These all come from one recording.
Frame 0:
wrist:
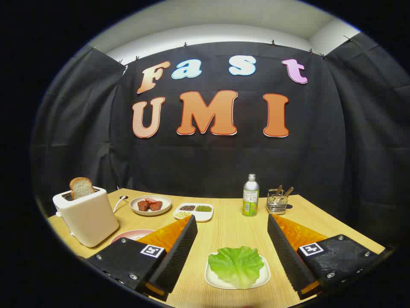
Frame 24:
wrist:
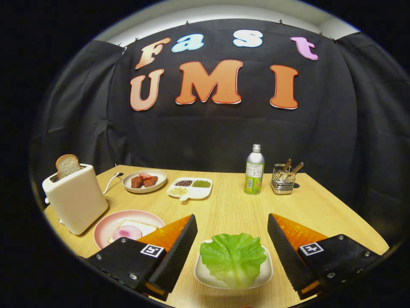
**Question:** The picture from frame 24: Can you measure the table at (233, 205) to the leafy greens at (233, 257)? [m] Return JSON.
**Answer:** {"result_m": 0.289}

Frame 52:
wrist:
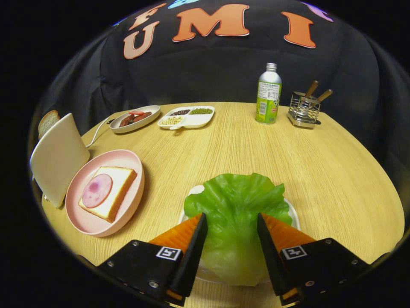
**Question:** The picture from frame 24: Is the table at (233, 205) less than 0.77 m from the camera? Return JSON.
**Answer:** {"result": true}

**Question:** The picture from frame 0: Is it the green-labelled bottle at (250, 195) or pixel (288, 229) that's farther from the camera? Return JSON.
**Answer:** {"result": "green-labelled bottle at (250, 195)"}

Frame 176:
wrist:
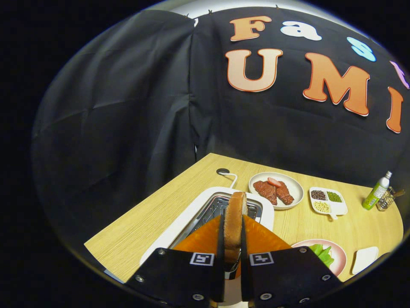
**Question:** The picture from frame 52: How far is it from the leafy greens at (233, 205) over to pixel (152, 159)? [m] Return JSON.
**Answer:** {"result_m": 0.211}

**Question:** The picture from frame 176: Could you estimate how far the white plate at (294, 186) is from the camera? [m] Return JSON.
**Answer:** {"result_m": 0.443}

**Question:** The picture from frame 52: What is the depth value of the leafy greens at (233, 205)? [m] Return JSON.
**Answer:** {"result_m": 0.148}

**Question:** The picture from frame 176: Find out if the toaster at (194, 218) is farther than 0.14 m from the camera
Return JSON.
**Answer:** {"result": true}

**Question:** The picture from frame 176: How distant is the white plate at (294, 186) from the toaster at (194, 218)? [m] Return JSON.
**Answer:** {"result_m": 0.447}

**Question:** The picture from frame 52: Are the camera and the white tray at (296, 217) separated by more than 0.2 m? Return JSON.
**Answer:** {"result": false}

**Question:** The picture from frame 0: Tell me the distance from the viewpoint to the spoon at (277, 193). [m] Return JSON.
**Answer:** {"result_m": 0.444}

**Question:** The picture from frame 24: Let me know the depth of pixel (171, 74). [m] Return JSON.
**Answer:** {"result_m": 0.745}

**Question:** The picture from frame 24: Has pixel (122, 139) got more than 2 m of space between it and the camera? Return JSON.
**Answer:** {"result": false}

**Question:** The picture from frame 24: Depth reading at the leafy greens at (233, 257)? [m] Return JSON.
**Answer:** {"result_m": 0.142}

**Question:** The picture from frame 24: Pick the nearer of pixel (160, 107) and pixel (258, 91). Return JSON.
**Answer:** {"result": "pixel (258, 91)"}

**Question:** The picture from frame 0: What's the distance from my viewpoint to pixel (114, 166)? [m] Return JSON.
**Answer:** {"result_m": 1.039}

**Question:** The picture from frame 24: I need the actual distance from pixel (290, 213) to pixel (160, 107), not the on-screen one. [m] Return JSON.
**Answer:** {"result_m": 0.922}

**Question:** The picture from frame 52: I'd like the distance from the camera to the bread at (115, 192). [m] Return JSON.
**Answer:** {"result_m": 0.182}

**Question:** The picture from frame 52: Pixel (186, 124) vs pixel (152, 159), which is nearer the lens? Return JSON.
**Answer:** {"result": "pixel (152, 159)"}

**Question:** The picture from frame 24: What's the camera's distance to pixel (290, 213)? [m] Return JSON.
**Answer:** {"result_m": 0.329}

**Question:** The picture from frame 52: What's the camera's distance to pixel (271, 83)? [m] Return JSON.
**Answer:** {"result_m": 0.282}

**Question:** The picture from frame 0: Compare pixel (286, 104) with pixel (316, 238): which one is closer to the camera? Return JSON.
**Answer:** {"result": "pixel (316, 238)"}

